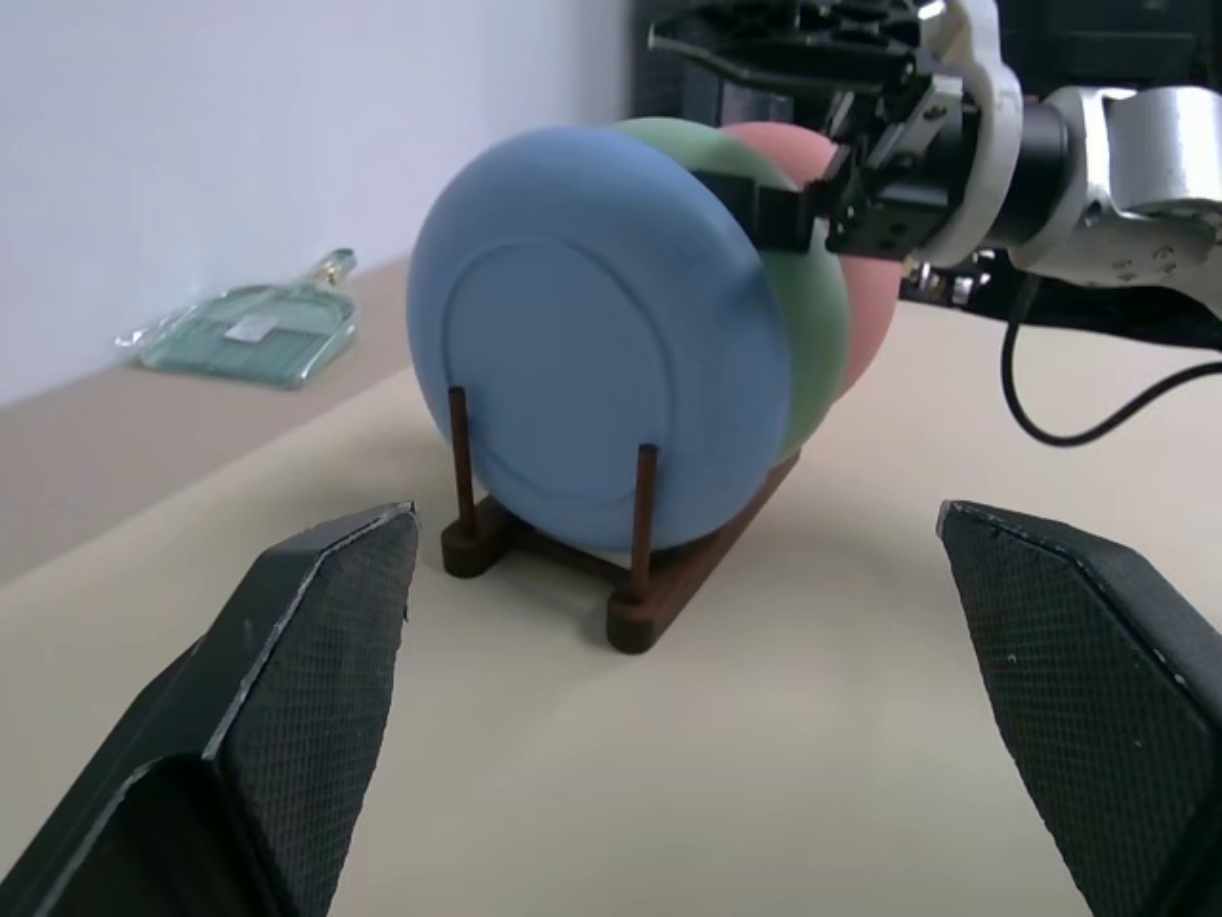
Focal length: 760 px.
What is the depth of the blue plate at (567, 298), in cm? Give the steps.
Physical size ≈ 17.3 cm
Opposite edges: (468, 168), (732, 514)
Apparent size = √((732 - 468)² + (514 - 168)²) = 435 px
Depth = focal length × physical size / apparent size = 760 × 17.3 / 435 = 30.2 cm
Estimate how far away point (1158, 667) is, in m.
0.062
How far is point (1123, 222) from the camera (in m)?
0.258
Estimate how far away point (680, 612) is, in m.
0.355
